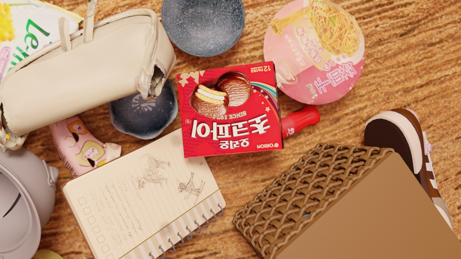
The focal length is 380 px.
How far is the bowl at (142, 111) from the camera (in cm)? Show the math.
Edges: (113, 125), (177, 99)
Real size ≈ 11.2 cm
Size in the image = √((177 − 113)² + (125 − 99)²) = 69 px
Depth = focal length × real size / size in the image = 380 × 11.2 / 69 = 61.7 cm
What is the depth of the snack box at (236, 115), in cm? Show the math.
Edges: (179, 114), (278, 104)
Real size ≈ 15.6 cm
Size in the image = √((278 − 179)² + (114 − 104)²) = 100 px
Depth = focal length × real size / size in the image = 380 × 15.6 / 100 = 59.3 cm
